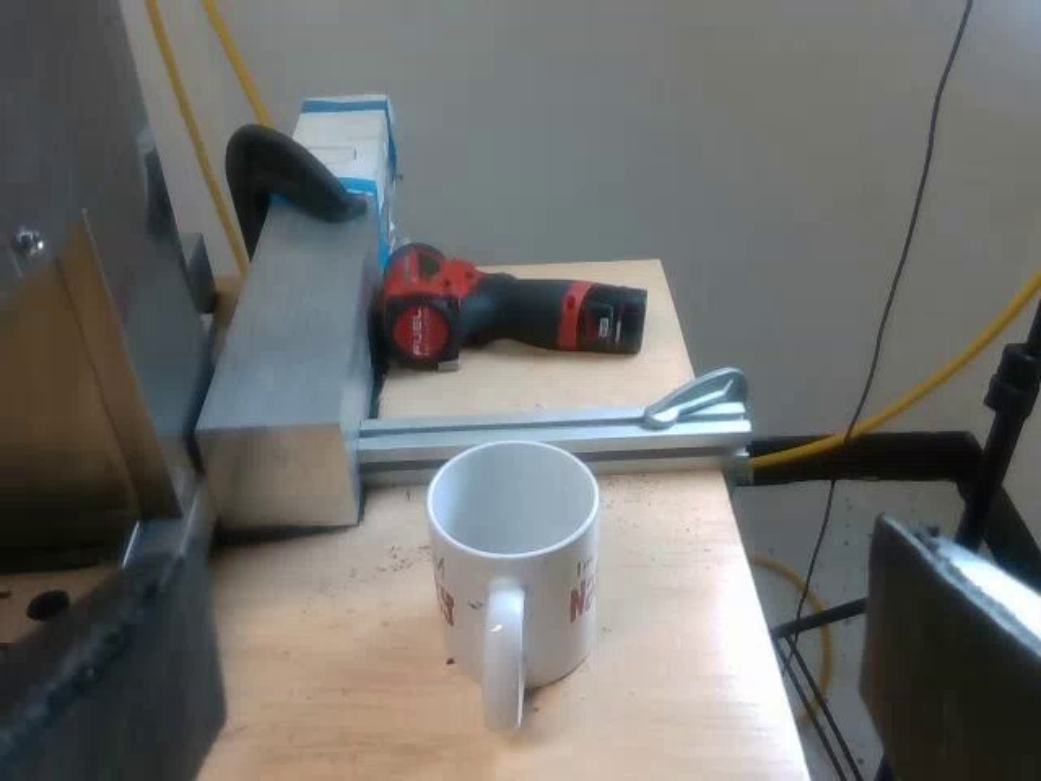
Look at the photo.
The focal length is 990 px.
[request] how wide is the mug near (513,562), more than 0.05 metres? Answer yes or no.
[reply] Yes
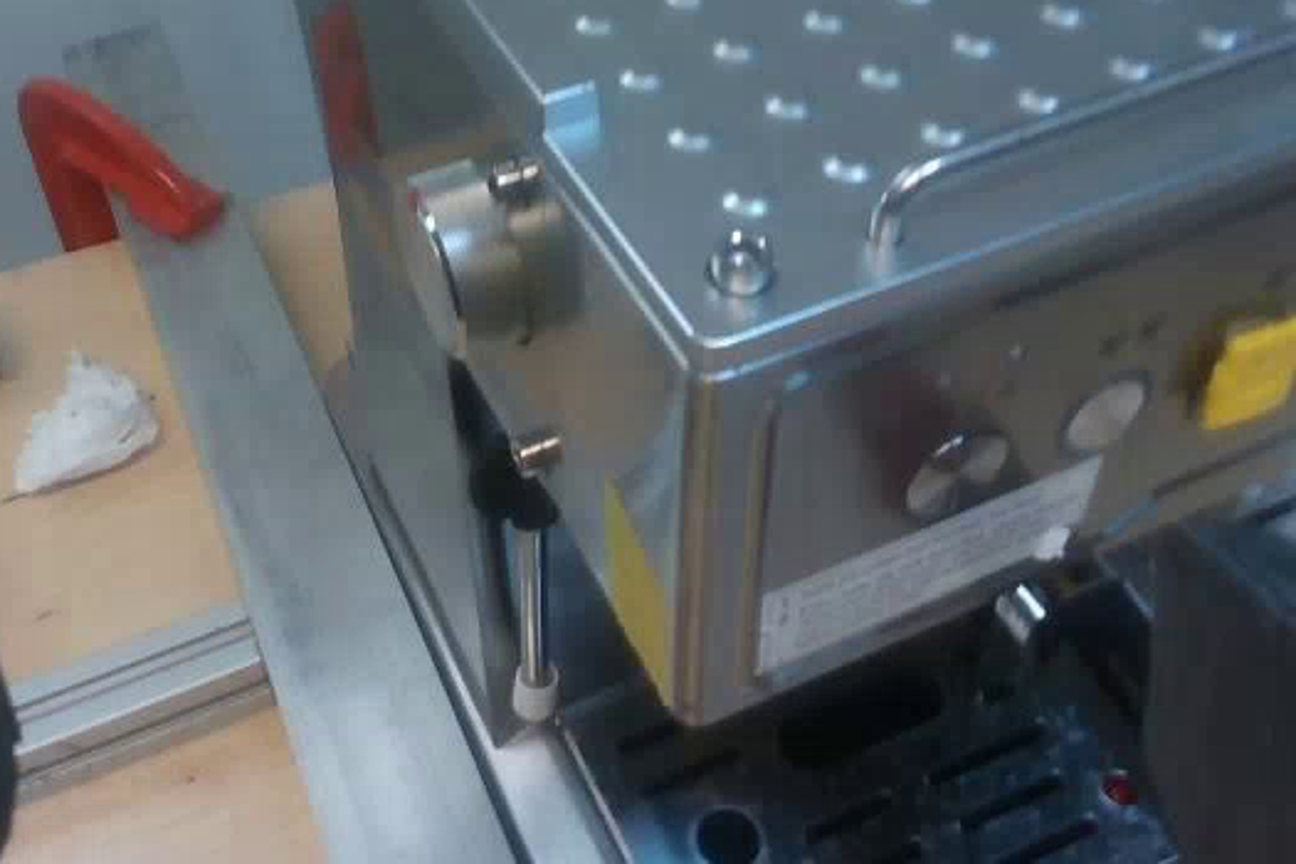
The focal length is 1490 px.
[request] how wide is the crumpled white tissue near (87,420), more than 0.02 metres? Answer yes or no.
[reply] Yes
